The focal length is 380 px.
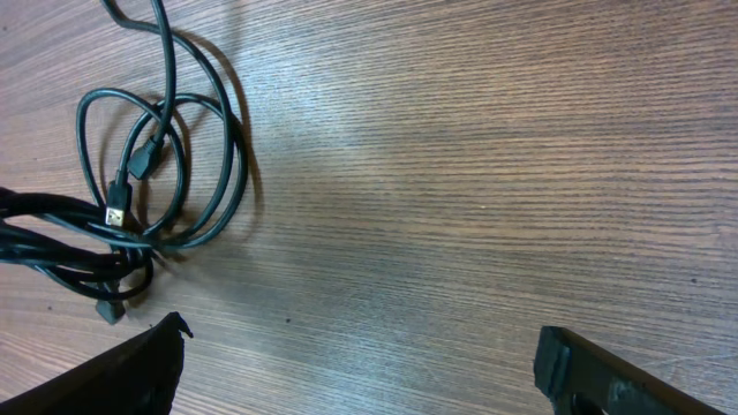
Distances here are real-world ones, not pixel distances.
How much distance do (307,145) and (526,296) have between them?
0.449 feet

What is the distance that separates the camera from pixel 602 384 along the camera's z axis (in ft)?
0.24

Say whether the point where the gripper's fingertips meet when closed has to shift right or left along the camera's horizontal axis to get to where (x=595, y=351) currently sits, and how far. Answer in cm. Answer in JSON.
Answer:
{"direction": "right", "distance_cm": 4.8}

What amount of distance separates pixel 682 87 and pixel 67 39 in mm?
386

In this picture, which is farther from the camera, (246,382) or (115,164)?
(115,164)

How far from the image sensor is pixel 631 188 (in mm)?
150

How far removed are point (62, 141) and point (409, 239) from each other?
0.30m

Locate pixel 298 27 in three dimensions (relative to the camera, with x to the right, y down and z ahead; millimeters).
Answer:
(-36, -97, 202)

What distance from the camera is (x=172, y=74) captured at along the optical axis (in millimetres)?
226

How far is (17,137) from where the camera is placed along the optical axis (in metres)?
0.33

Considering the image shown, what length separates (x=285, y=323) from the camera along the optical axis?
0.24 metres

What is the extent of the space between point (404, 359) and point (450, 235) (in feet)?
0.25

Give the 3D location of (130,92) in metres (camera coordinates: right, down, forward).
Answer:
(-0.166, -0.081, 0.263)

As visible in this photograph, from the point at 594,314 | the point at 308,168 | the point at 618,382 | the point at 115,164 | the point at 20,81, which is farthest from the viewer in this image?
the point at 20,81

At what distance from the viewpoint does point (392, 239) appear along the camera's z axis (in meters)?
0.20

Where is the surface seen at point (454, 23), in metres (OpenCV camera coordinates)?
(0.041, -0.083, 0.169)

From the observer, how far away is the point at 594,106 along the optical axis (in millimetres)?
151

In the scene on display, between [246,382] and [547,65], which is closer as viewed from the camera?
[547,65]

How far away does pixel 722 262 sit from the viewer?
142 millimetres

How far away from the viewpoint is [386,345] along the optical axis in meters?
0.21

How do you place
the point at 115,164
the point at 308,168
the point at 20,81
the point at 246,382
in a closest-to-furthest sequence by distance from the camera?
the point at 308,168 → the point at 246,382 → the point at 115,164 → the point at 20,81

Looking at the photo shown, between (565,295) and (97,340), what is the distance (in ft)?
1.23

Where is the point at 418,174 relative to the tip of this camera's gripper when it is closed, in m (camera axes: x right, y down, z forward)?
(0.026, -0.051, 0.092)

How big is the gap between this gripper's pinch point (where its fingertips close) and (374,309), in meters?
0.12

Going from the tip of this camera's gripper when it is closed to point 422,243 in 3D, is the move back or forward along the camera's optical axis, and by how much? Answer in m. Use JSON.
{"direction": "forward", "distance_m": 0.096}

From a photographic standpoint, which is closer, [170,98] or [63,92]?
[170,98]
